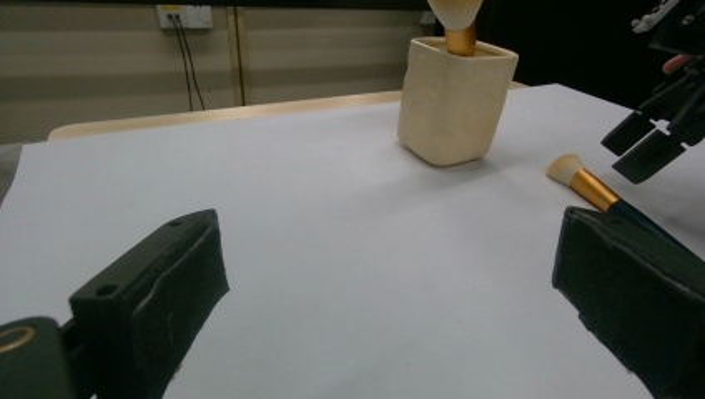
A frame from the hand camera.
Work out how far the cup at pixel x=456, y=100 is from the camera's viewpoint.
About 0.320 m
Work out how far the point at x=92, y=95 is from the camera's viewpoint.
About 1.228 m
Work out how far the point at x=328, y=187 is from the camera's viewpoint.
About 0.317 m
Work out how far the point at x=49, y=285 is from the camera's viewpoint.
About 0.204 m
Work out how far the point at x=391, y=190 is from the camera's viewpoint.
About 0.320 m
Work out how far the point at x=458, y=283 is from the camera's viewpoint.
About 0.234 m
